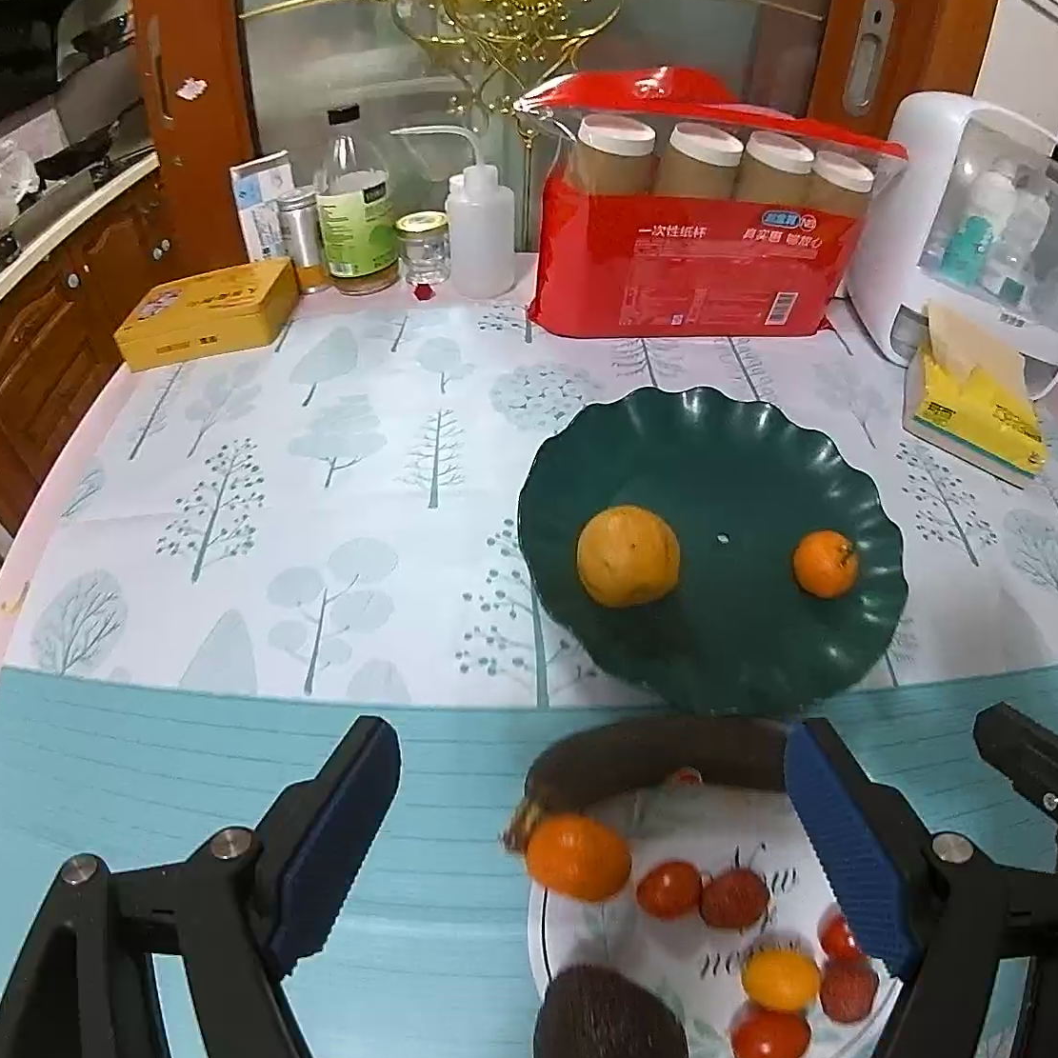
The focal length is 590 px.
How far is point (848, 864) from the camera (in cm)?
8.0
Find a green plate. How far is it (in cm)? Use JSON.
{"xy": [733, 474], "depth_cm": 38.8}
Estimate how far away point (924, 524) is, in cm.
38.8
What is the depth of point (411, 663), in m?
0.302
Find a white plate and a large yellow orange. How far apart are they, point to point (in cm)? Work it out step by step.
White plate: at (712, 827), depth ~ 26.4 cm
Large yellow orange: at (628, 548), depth ~ 29.2 cm
Gap in the image plane ~ 14.3 cm
Depth gap = 29.2 - 26.4 = 2.8 cm
Distance = sqrt(gap in the image plane**2 + depth gap**2) = sqrt(14.3**2 + 2.8**2) = 14.6 cm
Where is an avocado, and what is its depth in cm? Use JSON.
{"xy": [612, 1050], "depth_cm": 15.9}
